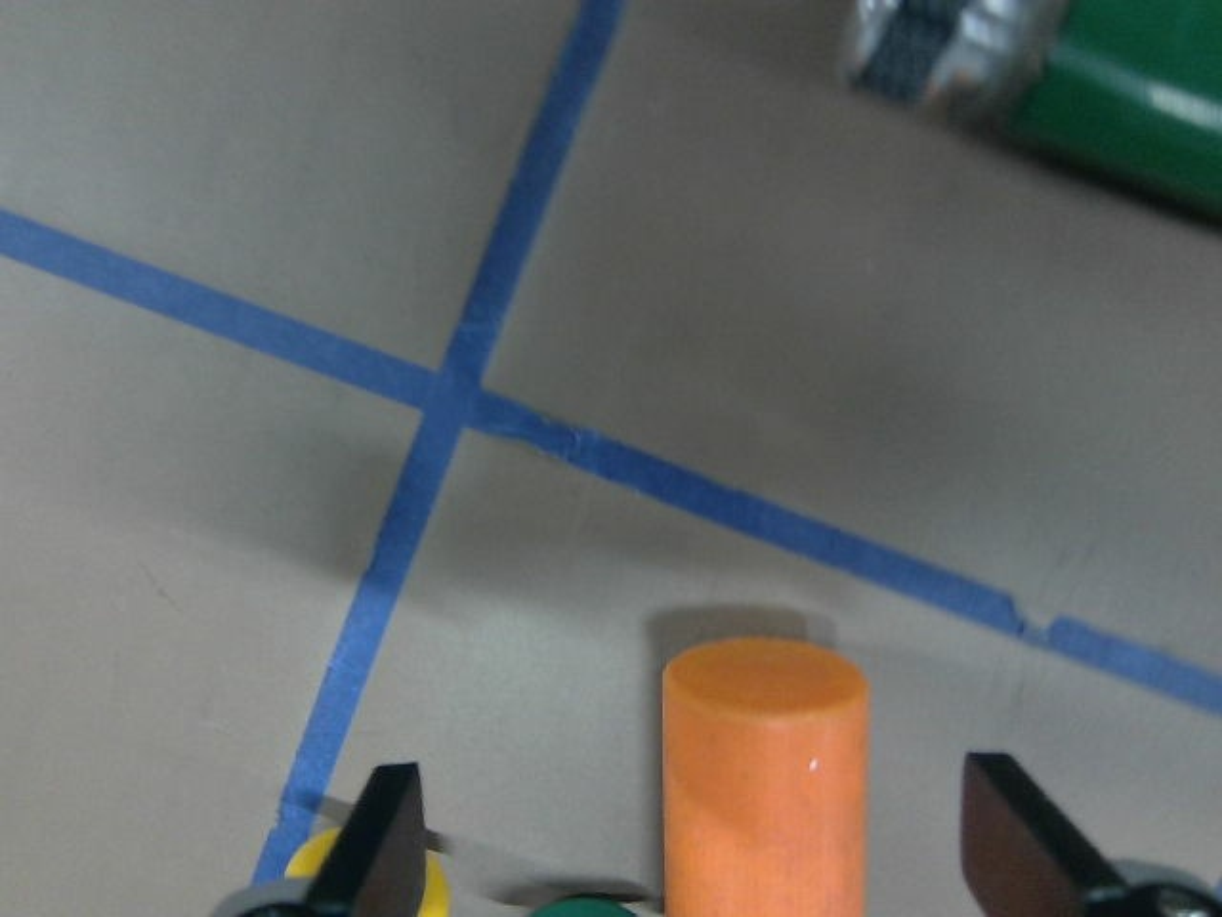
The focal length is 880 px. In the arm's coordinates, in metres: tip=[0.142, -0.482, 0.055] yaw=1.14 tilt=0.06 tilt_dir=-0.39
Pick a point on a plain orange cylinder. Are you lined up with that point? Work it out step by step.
Plain orange cylinder: pixel (764, 767)
Where the gripper would land: (669, 678)
Offset right in the picture ≈ 0.020 m
Offset up in the picture ≈ -0.015 m
Picture right, in the arm's axes = (cos(yaw), sin(yaw)) = (cos(1.14), sin(1.14)) = (0.418, 0.909)
Picture up, in the arm's axes = (-sin(yaw), cos(yaw)) = (-0.909, 0.418)
Move = offset right × picture right + offset up × picture up = 0.020 × (0.418, 0.909) + (-0.015) × (-0.909, 0.418) = (0.022, 0.012) m
New position = tip + move = (0.142, -0.482) + (0.022, 0.012) = (0.164, -0.470) m
Distance to move = √(0.022² + 0.012²) = 0.025 m
Lined up (within 0.02 m)? 0.025 ≥ 0.02, so no
